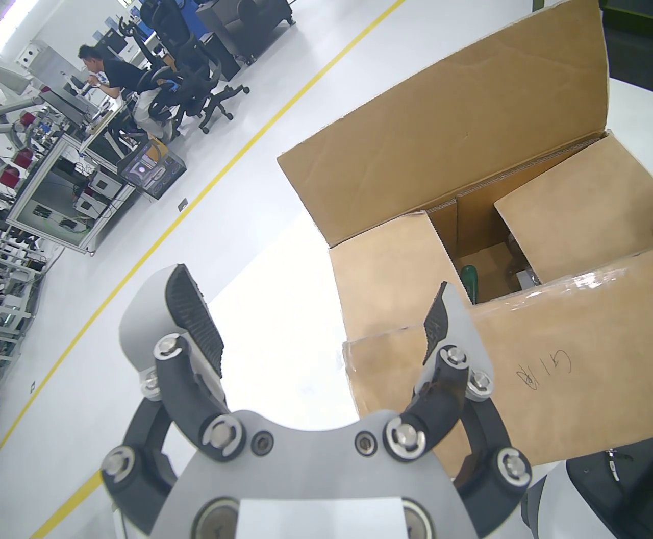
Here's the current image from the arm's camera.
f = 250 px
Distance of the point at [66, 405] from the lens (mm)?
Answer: About 1852mm.
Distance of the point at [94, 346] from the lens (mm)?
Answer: About 1954mm.
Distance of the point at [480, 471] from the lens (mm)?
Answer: About 64mm.
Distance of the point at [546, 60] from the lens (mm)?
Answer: About 187mm.
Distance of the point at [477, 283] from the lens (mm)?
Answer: About 344mm.
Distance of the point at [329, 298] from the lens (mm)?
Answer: About 459mm.
